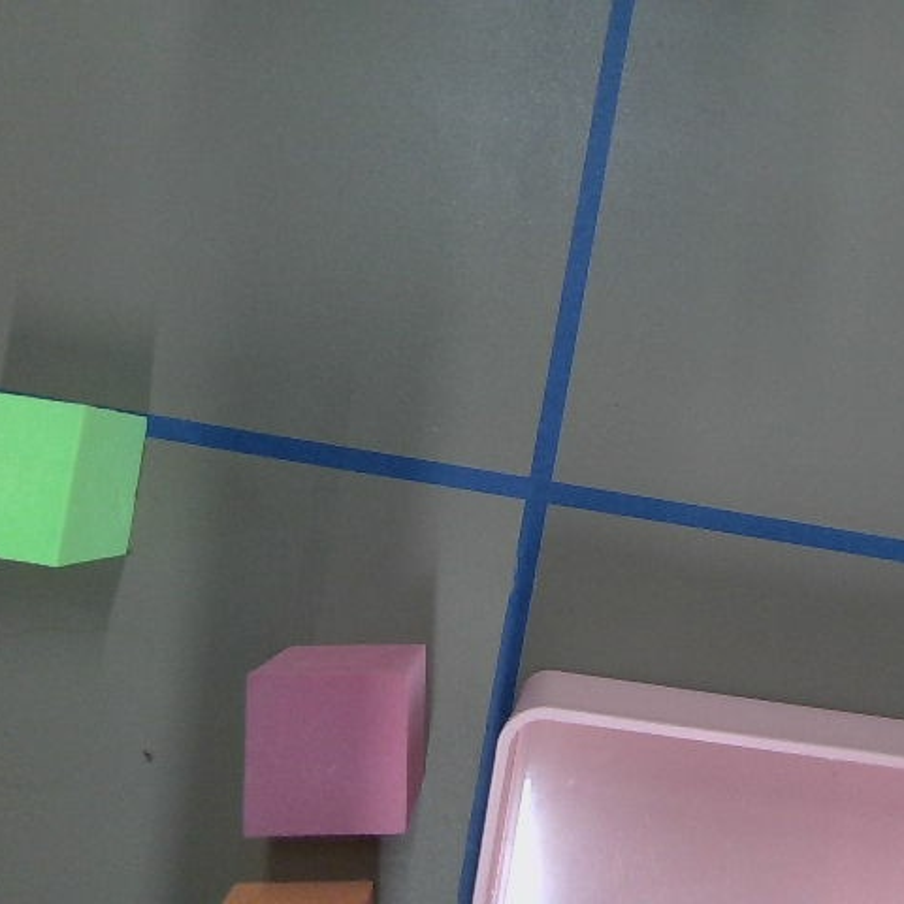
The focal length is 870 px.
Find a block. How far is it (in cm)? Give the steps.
Location: (48, 469)
Endpoints: (29, 562), (53, 402)
Apparent span = sqrt((53 - 29)**2 + (562 - 402)**2) = 162 px
Real span ~ 5.9 cm
Distance = focal length * real span / apparent span = 870 * 5.9 / 162 = 31.7 cm
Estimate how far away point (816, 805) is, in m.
0.394
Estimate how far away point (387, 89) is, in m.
0.391
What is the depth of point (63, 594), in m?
0.378
